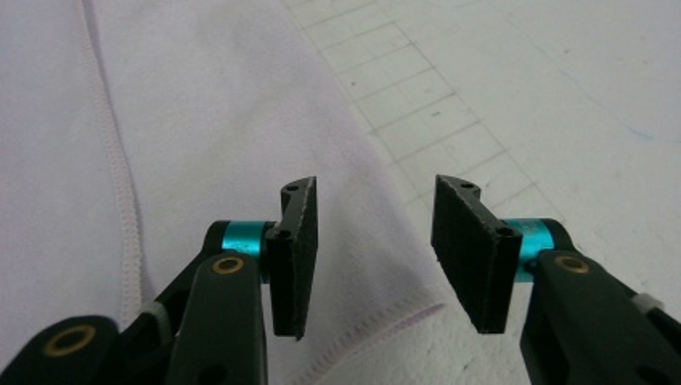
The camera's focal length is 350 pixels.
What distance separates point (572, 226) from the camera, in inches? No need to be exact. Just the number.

6

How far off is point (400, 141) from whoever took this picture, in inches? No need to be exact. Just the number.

6

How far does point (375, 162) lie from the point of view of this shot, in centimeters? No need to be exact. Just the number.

16

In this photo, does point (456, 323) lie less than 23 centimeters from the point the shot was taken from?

yes

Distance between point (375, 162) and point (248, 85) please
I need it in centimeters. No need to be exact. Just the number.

8

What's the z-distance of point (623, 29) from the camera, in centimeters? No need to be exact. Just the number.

19

